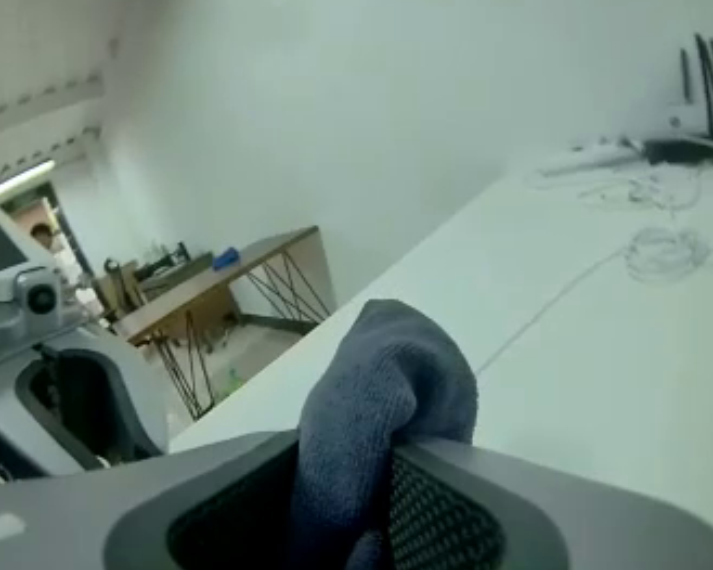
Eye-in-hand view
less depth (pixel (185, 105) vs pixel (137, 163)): pixel (185, 105)
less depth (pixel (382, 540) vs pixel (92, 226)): pixel (382, 540)
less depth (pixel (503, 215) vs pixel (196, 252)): pixel (503, 215)
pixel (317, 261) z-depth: 5.5 ft
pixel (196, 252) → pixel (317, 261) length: 5.1 ft
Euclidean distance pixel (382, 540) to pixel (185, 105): 7.6 ft
